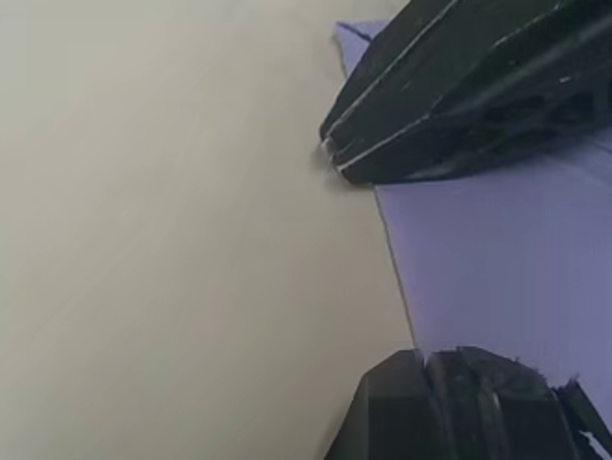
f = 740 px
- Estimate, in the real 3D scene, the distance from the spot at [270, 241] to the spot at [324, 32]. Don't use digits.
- Four centimetres.
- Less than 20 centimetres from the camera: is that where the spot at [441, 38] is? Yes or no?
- Yes.
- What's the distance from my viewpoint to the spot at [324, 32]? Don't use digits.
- Twelve centimetres.
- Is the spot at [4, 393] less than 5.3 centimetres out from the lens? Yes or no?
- No.
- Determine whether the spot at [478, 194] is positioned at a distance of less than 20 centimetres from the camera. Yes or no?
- Yes.
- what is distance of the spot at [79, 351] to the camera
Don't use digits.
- Nine centimetres.
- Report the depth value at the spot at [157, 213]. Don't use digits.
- Ten centimetres.
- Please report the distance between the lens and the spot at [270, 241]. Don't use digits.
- Ten centimetres.
